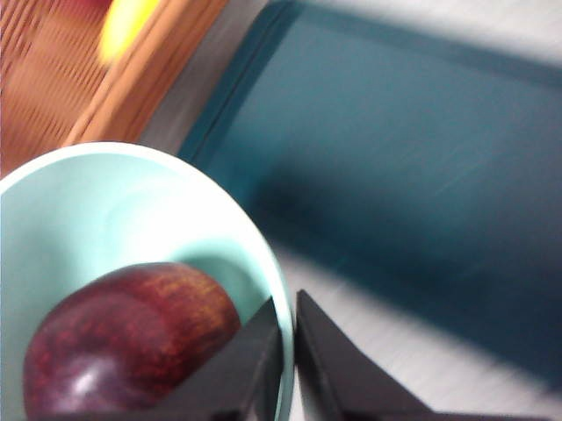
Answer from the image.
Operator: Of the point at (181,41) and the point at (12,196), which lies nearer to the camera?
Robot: point at (12,196)
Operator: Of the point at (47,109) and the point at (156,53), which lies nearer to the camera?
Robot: point at (156,53)
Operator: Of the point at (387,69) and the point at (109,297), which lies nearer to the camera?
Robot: point at (109,297)
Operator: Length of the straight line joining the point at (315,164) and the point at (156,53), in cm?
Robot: 11.3
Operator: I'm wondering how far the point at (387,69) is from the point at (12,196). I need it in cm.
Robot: 20.9
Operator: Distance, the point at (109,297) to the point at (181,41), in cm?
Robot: 20.7
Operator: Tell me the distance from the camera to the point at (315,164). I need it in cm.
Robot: 24.0
